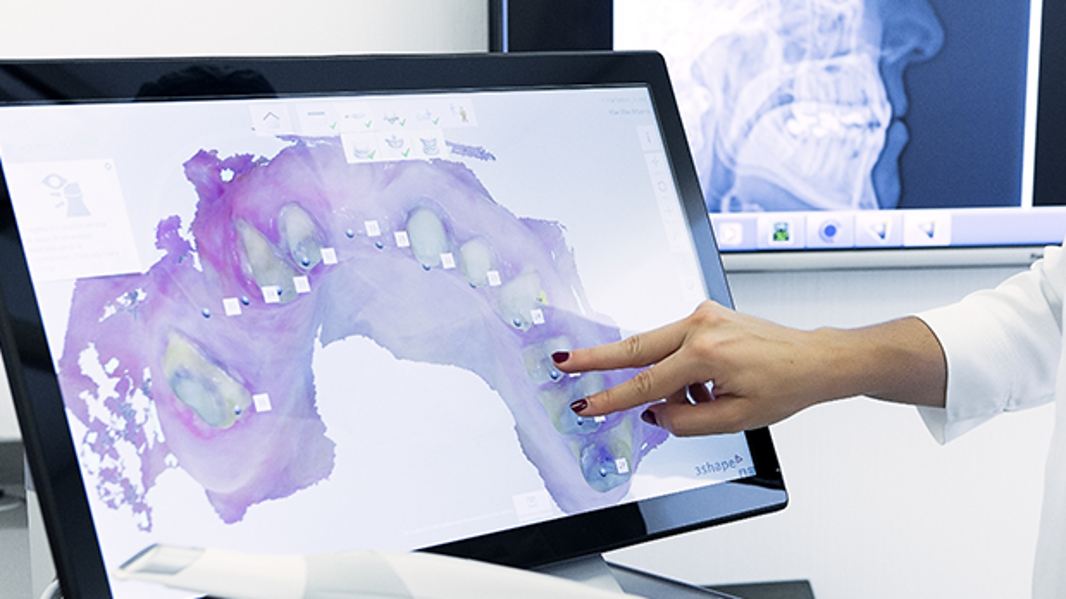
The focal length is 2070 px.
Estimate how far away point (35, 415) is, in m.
1.17
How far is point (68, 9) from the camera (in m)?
1.89
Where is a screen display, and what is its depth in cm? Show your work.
Location: (350, 312)
Edge pixels: (40, 307), (706, 296)
Size in pixels = sqrt((706 - 40)**2 + (307 - 296)**2) = 666 px
Physical size ~ 42.0 cm
Distance from the camera = focal length * physical size / size in pixels = 2070 * 42.0 / 666 = 130.5 cm
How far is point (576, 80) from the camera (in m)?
1.44
